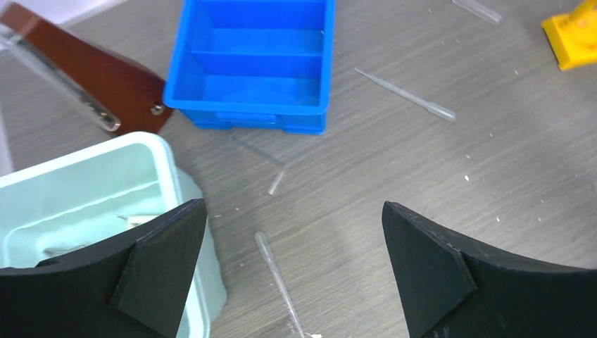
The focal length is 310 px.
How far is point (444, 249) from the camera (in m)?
0.088
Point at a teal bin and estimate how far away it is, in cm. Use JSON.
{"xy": [67, 196], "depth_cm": 35.2}
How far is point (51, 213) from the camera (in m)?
0.380
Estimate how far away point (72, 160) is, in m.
0.291
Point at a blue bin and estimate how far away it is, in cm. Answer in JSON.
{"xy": [249, 77], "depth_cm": 45.3}
